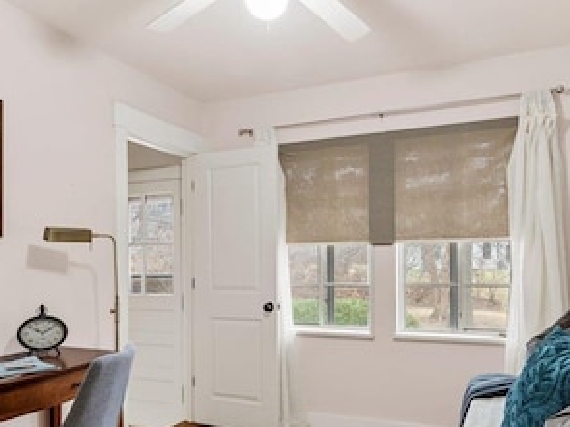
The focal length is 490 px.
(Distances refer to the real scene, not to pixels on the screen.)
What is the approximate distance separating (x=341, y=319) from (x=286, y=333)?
408 mm

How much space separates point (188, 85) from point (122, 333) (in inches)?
70.3

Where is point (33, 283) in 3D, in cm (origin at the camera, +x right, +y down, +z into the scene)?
(-128, 37, 258)

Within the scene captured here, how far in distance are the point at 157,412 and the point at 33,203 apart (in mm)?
2058

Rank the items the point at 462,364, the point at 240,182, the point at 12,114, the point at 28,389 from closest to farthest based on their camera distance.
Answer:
the point at 28,389
the point at 12,114
the point at 462,364
the point at 240,182

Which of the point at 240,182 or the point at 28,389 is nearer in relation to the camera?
the point at 28,389

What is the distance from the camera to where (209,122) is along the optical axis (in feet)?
13.2

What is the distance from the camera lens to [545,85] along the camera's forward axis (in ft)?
9.74

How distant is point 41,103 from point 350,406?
2.67 m

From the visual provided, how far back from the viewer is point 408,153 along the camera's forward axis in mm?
3315

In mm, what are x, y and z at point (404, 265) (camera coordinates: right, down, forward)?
(838, 372, 3334)

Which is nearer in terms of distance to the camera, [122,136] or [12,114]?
[12,114]

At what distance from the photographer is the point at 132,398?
4.02 metres

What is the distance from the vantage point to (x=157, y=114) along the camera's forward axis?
3.54 metres

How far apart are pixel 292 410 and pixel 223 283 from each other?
1.06 meters

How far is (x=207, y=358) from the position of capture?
3.68 meters

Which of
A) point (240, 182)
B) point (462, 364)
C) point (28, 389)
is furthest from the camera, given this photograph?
point (240, 182)

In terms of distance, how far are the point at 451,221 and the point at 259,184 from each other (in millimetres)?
1359

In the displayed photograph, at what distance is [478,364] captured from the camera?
9.83ft

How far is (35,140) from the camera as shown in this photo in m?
2.68

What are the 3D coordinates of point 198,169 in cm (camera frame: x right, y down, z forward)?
(-65, -32, 383)

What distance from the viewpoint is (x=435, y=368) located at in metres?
3.11
